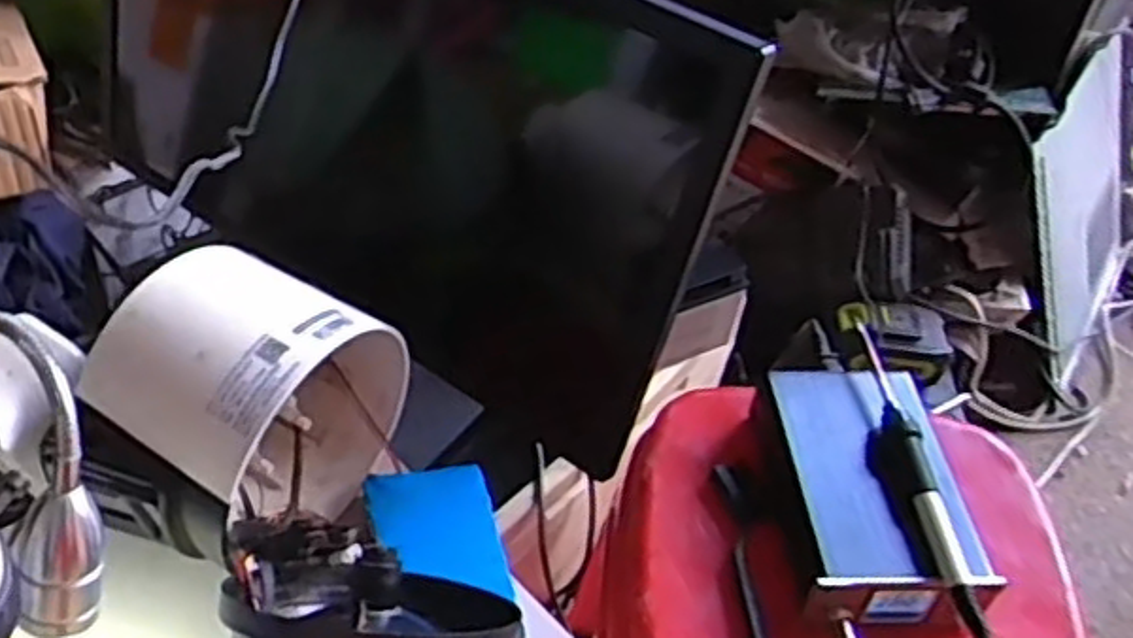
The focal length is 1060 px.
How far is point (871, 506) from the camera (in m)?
0.603
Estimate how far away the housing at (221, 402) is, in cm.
54.7
